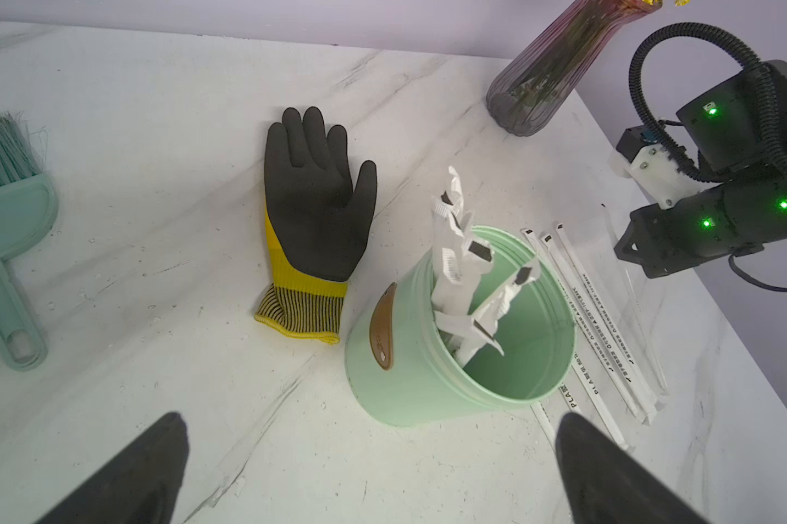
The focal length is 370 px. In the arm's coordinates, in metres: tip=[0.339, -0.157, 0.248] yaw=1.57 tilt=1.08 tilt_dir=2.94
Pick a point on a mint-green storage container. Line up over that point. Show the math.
Mint-green storage container: at (423, 390)
Spot straight below the gripper: (268, 465)
Error right in the picture ≈ 0.074 m
Error up in the picture ≈ 0.035 m
Picture right, in the arm's axes = (cos(yaw), sin(yaw)) = (cos(1.57), sin(1.57)) = (0.001, 1.000)
Picture up, in the arm's axes = (-sin(yaw), cos(yaw)) = (-1.000, 0.001)
Move = error right × picture right + error up × picture up = 0.074 × (0.001, 1.000) + 0.035 × (-1.000, 0.001) = (-0.035, 0.074) m
New position = tip + move = (0.339, -0.157) + (-0.035, 0.074) = (0.304, -0.083) m
Length of the move = √((-0.035)² + 0.074²) = 0.082 m
Lined up before the move (within 0.02 m)? 0.082 ≥ 0.02, so no
